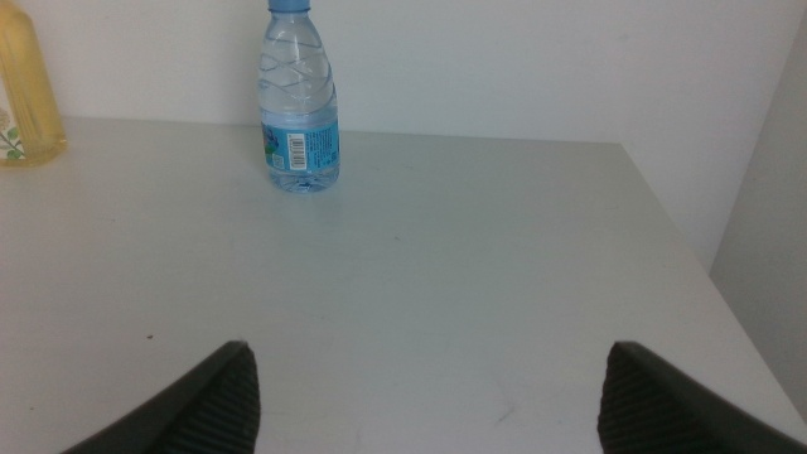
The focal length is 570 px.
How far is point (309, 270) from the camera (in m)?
0.418
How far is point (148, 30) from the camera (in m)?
0.595
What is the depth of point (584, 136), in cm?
64.1
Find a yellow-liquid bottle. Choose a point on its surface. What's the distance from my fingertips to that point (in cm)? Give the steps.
Where the fingertips would meet: at (430, 383), depth ≈ 11.9 cm
Yellow-liquid bottle: at (32, 131), depth ≈ 55.0 cm
Forward = object depth − fingertip depth = 55.0 − 11.9 = 43.1 cm
Right of the fingertips ≈ -35.6 cm
Down from the fingertips ≈ -12.6 cm
Straight-line distance = √(forward² + right² + down²) = √(43.1² + (-35.6)² + (-12.6)²) = 57.3 cm
